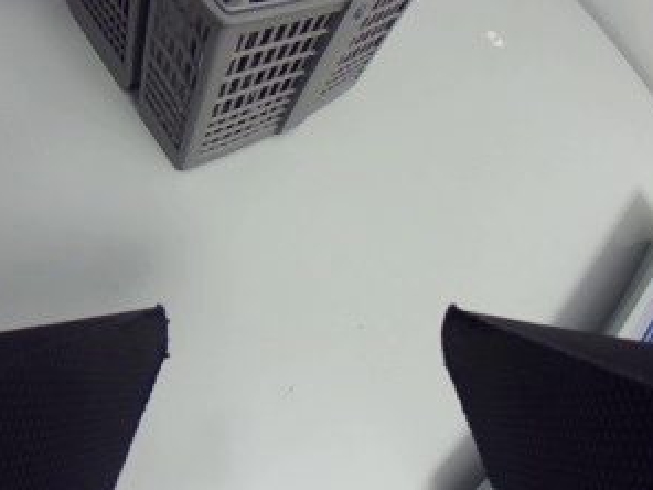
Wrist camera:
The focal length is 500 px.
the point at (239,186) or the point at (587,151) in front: The point at (239,186).
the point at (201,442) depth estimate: 8.5 in.
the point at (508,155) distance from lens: 14.5 in.
